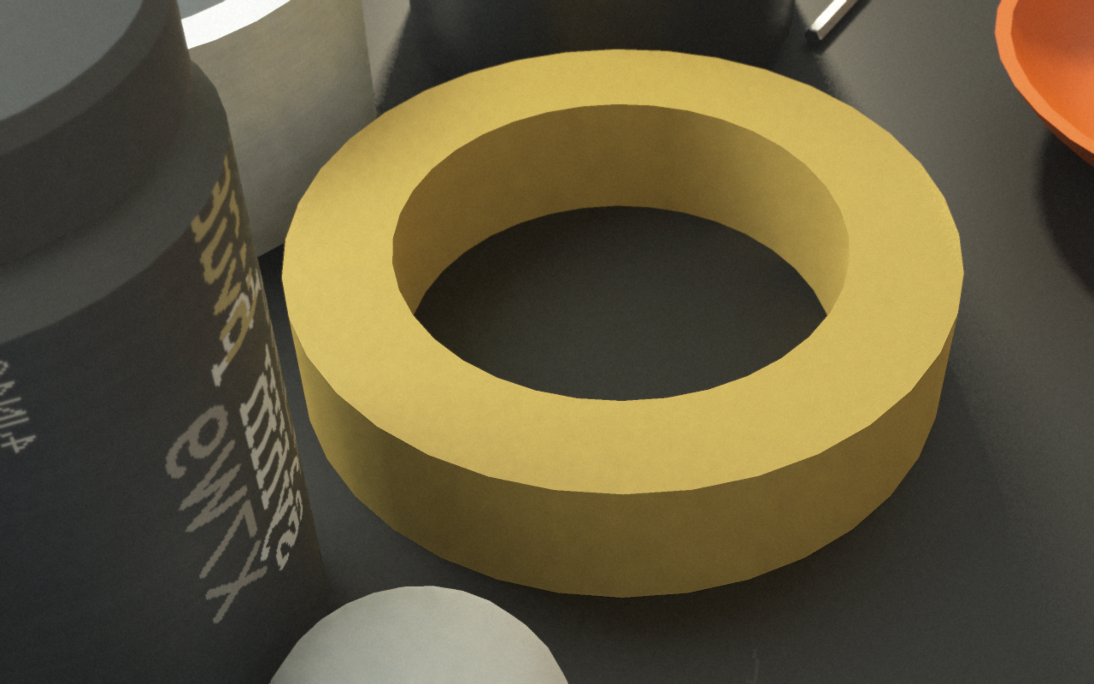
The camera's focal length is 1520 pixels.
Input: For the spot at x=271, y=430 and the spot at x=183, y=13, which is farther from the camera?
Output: The spot at x=183, y=13.
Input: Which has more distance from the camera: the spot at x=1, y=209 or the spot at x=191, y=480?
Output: The spot at x=191, y=480.
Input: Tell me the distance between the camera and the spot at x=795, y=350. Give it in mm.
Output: 233 millimeters.
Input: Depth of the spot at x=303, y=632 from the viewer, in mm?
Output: 210 millimeters.
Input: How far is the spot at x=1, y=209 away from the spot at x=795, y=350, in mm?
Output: 130 millimeters.
